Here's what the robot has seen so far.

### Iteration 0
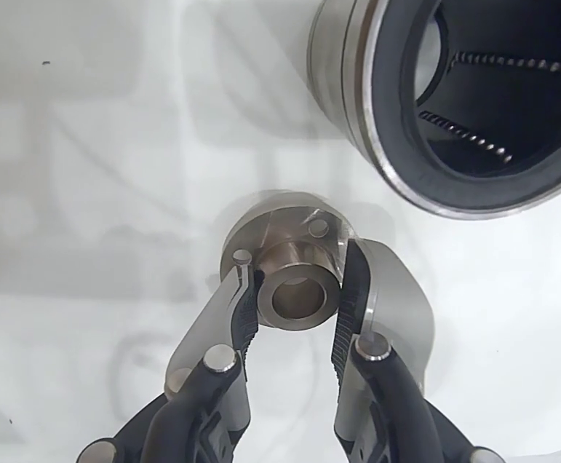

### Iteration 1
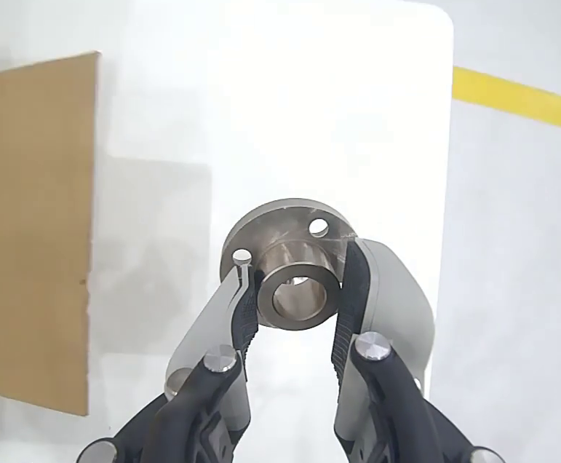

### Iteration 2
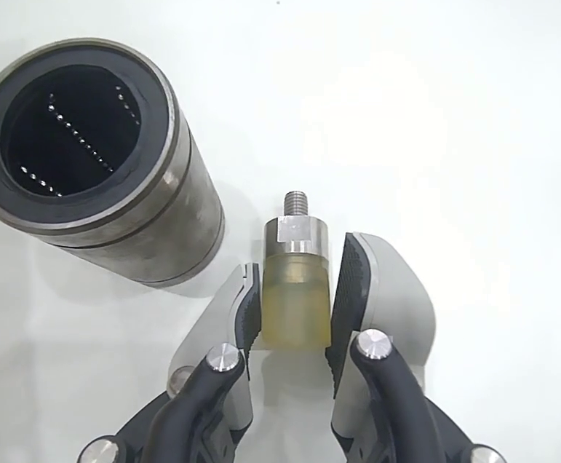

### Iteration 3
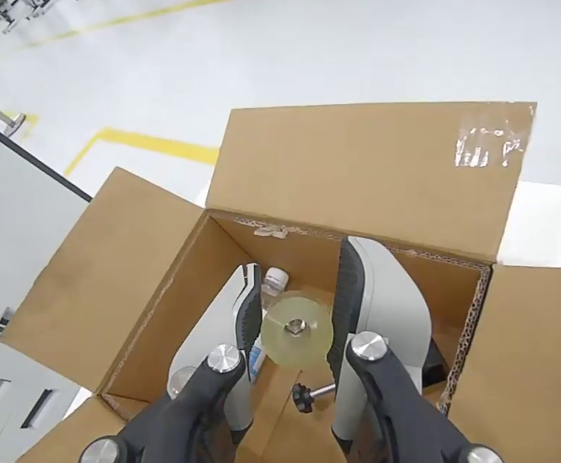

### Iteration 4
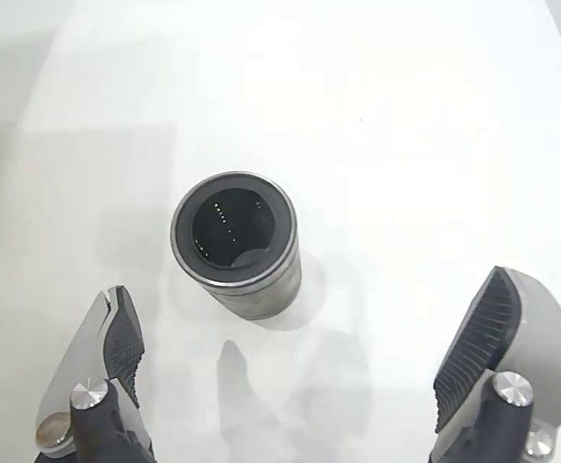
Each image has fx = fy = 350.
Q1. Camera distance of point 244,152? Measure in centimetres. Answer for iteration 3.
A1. 39.9cm

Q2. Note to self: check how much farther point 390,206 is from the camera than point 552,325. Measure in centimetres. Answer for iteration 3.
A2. 9.2cm

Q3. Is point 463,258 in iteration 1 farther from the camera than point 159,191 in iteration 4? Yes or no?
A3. yes

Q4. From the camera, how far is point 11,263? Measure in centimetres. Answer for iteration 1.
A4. 25.3cm

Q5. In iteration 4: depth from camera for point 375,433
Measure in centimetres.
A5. 17.0cm

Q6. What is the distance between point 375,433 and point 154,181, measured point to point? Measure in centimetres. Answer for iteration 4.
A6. 19.8cm

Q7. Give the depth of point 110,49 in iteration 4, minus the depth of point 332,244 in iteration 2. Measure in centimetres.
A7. 14.4cm

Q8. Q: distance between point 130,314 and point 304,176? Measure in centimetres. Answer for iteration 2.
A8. 8.8cm

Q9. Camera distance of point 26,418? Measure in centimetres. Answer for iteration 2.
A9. 12.7cm

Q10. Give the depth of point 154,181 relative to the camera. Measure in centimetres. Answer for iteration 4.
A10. 23.7cm

